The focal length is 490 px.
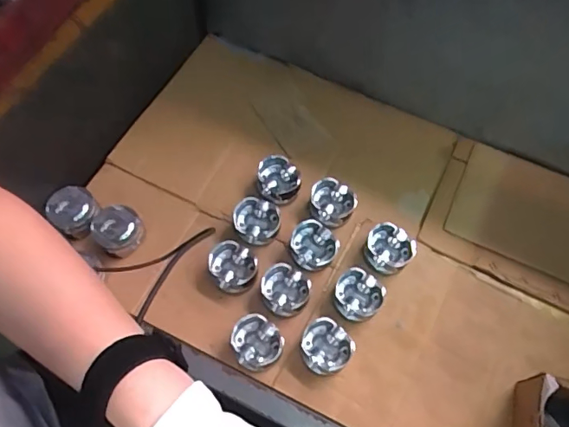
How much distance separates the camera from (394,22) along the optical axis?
0.914m

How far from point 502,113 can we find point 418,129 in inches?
6.56

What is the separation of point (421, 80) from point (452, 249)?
34.2cm

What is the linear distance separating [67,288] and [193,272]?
1.934 ft

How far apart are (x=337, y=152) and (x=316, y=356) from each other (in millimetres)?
435

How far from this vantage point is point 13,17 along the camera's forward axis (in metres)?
1.302

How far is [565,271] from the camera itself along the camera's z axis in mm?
906

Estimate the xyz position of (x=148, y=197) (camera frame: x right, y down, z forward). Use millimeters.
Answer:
(-260, -31, 944)

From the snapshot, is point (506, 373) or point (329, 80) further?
point (329, 80)

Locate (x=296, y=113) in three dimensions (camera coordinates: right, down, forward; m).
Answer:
(0.026, -0.213, 1.049)

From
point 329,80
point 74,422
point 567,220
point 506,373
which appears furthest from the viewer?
point 329,80

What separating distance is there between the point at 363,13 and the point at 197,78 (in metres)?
0.412

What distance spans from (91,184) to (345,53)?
57.6 centimetres

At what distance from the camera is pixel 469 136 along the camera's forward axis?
101.8 centimetres

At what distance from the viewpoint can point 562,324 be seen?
33.61 inches

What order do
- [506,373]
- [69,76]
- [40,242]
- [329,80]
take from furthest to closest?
1. [69,76]
2. [329,80]
3. [506,373]
4. [40,242]

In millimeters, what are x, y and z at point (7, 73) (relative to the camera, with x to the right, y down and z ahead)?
(-696, -352, 1255)

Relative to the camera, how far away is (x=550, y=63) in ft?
2.644

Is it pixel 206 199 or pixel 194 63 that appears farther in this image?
pixel 194 63

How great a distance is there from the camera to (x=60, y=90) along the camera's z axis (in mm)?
1254

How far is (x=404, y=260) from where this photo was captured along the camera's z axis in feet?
2.819

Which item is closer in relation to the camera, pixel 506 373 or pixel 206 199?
pixel 506 373

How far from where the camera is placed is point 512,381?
2.654ft
